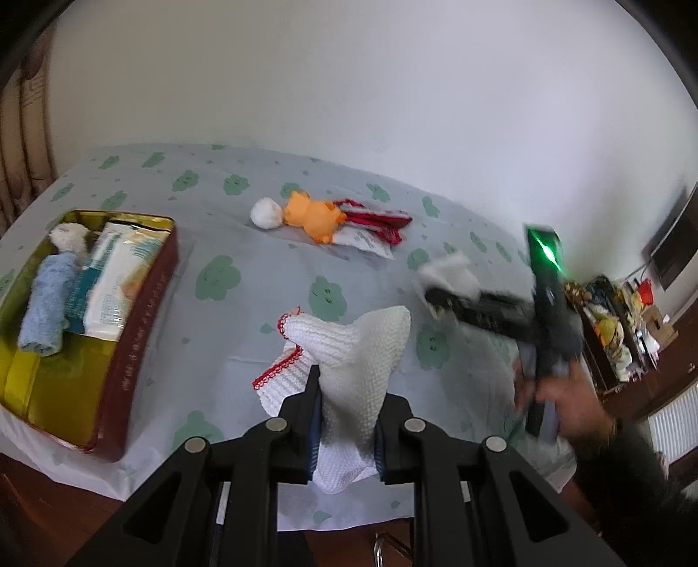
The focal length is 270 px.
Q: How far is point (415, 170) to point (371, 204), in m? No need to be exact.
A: About 0.16 m.
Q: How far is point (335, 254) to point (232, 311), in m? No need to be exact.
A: About 0.15 m.
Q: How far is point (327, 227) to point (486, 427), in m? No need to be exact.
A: About 0.29 m.
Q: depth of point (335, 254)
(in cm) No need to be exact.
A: About 34 cm.
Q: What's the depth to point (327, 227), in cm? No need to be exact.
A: About 32 cm.
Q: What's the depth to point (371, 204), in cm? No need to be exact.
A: About 45 cm.
